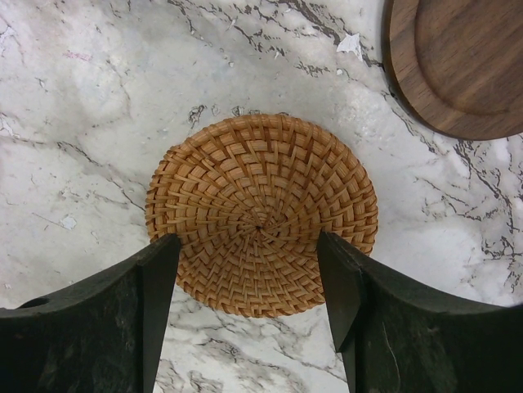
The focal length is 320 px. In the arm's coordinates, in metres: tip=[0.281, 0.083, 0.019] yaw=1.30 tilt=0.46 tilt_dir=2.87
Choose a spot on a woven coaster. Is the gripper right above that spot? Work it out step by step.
Woven coaster: pixel (248, 192)
Where the gripper would land: (248, 237)
Error right in the image ~ 0.001 m
Error up in the image ~ 0.023 m
Image right, in the arm's axes = (cos(yaw), sin(yaw)) = (cos(1.30), sin(1.30)) = (0.267, 0.964)
Image up, in the arm's axes = (-sin(yaw), cos(yaw)) = (-0.964, 0.267)
Move = error right * image right + error up * image up = 0.001 * (0.267, 0.964) + 0.023 * (-0.964, 0.267) = (-0.022, 0.007) m
New position = tip + move = (0.281, 0.083) + (-0.022, 0.007) = (0.259, 0.090) m
Distance to move = sqrt((-0.022)**2 + 0.007**2) = 0.023 m
Lined up (within 0.02 m)? 0.023 >= 0.02, so no
